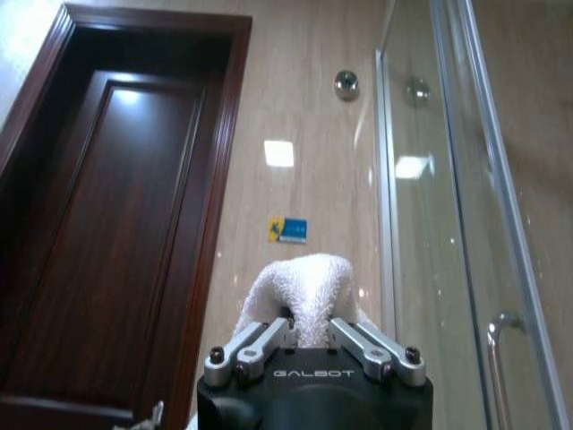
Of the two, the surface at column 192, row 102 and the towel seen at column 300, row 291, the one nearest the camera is the towel seen at column 300, row 291.
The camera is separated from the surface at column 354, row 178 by 0.969 m.
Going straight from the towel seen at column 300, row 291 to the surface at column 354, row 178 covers 0.814 m.
